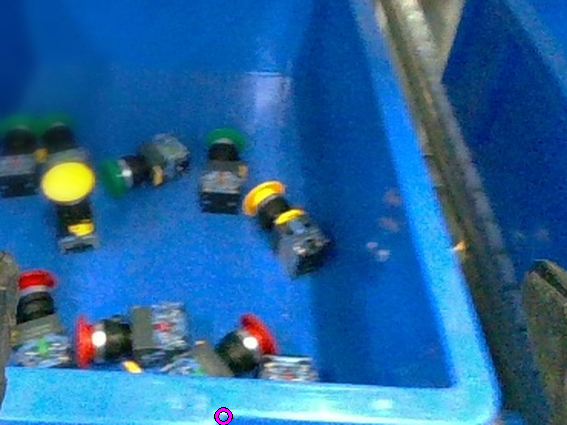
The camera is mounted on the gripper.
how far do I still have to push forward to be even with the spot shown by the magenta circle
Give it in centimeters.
Roughly 7.3cm.

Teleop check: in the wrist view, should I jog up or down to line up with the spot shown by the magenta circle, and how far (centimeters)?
Down 14.1cm.

